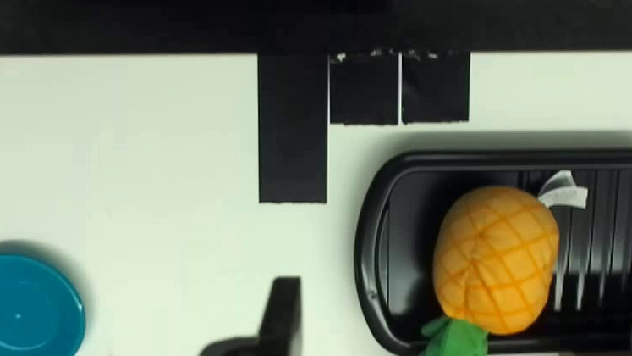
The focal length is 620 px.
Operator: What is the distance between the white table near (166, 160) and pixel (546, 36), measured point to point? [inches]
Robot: 39 inches
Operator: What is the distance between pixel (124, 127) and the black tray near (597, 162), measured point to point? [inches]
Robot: 13 inches
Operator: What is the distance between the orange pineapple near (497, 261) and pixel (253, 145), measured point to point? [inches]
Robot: 7 inches
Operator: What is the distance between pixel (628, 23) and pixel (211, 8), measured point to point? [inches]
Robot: 32 inches
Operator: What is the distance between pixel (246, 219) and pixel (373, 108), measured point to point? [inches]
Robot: 5 inches
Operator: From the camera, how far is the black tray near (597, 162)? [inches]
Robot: 17 inches
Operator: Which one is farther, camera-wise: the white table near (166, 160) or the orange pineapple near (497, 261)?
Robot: the white table
